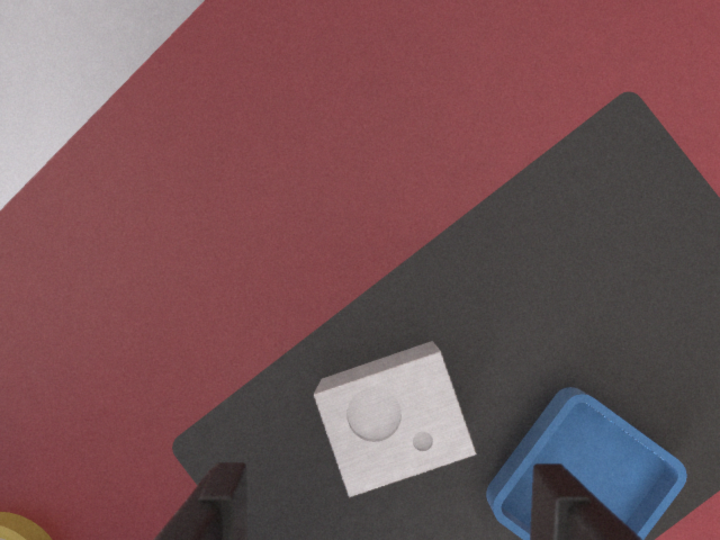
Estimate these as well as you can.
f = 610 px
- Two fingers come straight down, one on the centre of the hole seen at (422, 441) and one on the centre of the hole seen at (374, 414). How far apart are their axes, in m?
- Roughly 0.031 meters
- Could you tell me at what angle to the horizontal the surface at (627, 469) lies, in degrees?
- Roughly 0°
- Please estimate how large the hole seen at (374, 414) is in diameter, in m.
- Roughly 0.031 meters
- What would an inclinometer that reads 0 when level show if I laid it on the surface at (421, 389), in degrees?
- Roughly 0°
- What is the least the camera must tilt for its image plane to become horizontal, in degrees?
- Roughly 2°
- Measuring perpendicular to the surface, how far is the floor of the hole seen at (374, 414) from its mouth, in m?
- Roughly 0.005 meters
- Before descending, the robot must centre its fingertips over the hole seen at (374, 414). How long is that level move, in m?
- Roughly 0.021 meters
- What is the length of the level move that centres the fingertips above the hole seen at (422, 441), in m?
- Roughly 0.042 meters
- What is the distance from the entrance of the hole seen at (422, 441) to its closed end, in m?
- Roughly 0.004 meters
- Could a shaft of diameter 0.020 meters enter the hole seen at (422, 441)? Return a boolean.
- False
